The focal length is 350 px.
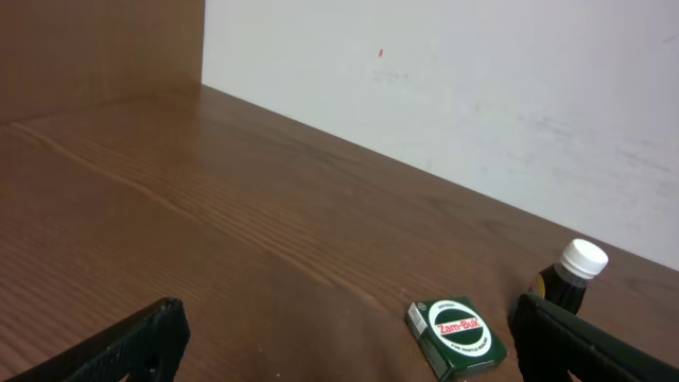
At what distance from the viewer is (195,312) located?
275 millimetres

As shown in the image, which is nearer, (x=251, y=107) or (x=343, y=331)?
(x=343, y=331)

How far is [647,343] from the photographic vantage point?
0.376 meters

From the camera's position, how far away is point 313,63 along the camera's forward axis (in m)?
0.617

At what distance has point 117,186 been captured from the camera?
1.256 ft

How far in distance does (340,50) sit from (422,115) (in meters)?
0.180

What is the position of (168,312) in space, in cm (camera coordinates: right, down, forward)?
(-4.4, 3.0, 8.6)

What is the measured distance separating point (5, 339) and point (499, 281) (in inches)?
17.46

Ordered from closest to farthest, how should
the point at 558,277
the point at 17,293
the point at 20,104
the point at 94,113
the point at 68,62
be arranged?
the point at 17,293
the point at 558,277
the point at 20,104
the point at 68,62
the point at 94,113

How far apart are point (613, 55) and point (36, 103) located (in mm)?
782

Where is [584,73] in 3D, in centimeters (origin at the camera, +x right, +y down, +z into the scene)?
(33.8, -16.6, 47.8)

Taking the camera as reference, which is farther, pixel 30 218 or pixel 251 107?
pixel 251 107

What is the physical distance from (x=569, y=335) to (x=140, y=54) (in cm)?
68.5

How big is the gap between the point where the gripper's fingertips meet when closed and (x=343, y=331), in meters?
0.217

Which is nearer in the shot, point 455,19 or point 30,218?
point 30,218

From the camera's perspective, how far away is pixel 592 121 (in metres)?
0.497

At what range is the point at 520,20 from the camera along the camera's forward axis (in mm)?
481

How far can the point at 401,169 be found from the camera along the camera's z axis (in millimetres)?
605

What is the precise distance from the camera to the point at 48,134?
43.6 cm

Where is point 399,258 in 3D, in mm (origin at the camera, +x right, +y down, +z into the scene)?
(65, 76, 397)

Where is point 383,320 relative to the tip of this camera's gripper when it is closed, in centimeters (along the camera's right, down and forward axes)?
(3.8, 8.4, 22.0)

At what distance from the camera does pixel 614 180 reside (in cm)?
51.7

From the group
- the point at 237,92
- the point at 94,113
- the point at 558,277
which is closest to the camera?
the point at 558,277

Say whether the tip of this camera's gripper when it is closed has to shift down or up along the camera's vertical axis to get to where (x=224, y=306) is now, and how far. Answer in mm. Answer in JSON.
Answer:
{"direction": "down", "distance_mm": 62}

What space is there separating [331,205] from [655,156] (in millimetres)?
466

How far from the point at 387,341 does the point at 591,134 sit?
44.3cm

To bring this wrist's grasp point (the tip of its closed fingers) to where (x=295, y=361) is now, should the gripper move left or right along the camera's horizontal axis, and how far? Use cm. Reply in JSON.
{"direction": "left", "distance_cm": 3.5}
